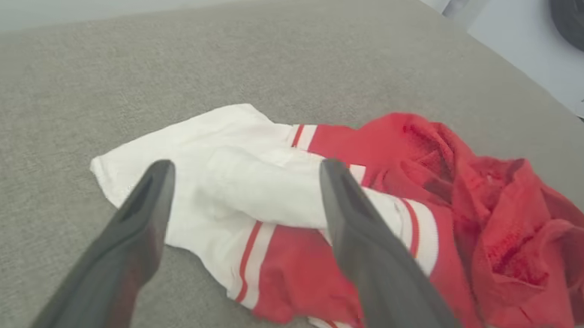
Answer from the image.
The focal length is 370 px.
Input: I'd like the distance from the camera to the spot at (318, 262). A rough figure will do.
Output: 20 centimetres.
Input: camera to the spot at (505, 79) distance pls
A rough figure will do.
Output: 49 centimetres.
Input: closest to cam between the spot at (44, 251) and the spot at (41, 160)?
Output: The spot at (44, 251).
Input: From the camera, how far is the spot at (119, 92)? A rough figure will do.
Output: 28 centimetres.
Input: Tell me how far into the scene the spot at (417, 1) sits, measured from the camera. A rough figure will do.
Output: 59 centimetres.
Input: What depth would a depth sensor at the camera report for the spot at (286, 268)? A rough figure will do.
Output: 20 centimetres.
